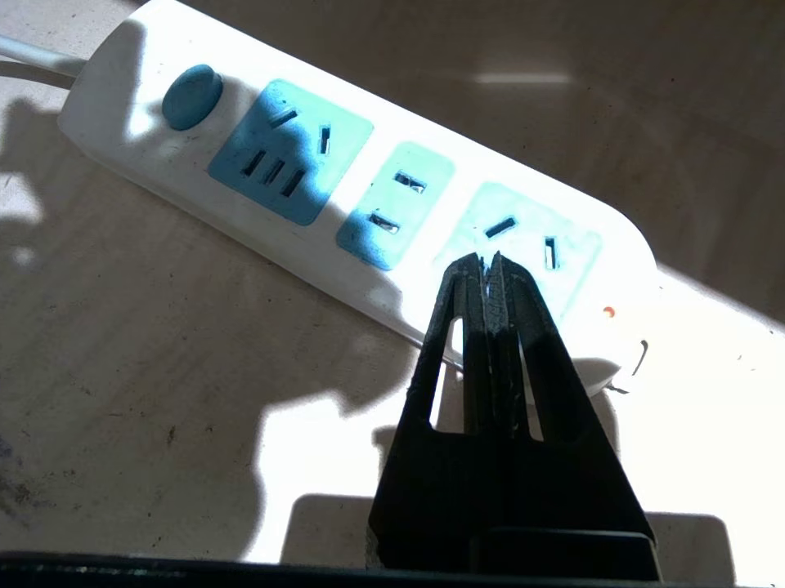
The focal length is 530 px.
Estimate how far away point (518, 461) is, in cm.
7.5
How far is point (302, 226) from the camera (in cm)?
12.1
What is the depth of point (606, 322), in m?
0.113
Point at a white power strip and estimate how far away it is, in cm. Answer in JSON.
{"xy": [357, 193], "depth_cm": 12.2}
